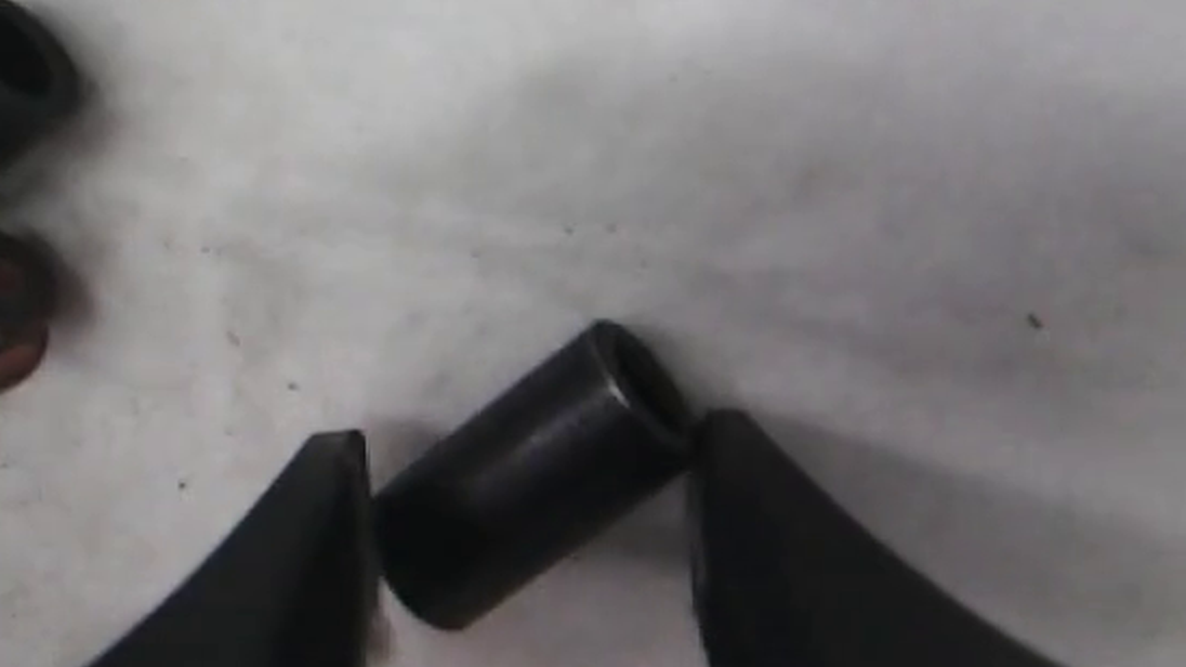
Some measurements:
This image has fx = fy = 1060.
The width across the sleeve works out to 1.7 centimetres.
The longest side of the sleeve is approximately 3.6 centimetres.
